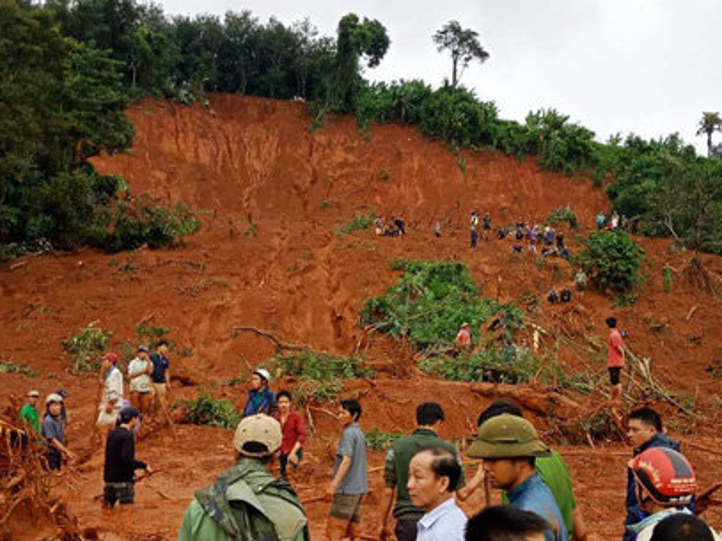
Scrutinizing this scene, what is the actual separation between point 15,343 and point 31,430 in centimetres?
1493

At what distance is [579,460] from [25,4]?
39719 mm

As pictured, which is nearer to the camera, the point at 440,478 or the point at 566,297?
the point at 440,478

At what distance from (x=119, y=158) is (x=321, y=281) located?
804 inches

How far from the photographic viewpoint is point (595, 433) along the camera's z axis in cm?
1247

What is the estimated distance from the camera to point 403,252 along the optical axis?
25.5 metres

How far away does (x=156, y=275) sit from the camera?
76.7 ft

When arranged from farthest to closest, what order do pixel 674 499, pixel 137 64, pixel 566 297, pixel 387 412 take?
1. pixel 137 64
2. pixel 566 297
3. pixel 387 412
4. pixel 674 499

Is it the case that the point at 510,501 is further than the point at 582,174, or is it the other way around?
the point at 582,174

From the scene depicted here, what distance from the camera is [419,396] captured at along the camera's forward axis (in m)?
13.5

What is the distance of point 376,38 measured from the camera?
4175cm

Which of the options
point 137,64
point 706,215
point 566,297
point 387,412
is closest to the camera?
point 387,412

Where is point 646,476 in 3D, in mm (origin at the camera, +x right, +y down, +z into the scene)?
(1256, 905, 3003)

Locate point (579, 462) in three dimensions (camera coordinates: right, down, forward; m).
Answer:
(3.54, 3.11, 11.19)

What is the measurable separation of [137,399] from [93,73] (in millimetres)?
17222

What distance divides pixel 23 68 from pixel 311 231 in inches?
465

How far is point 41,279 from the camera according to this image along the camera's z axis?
23.1 meters

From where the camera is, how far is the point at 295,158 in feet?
139

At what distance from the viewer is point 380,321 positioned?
20.5 m

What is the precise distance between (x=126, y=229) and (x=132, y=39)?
49.1ft

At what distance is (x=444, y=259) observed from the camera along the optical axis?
81.3 feet

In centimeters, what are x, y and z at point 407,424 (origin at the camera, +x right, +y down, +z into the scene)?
(85, 284, 1297)

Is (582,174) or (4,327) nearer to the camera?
(4,327)
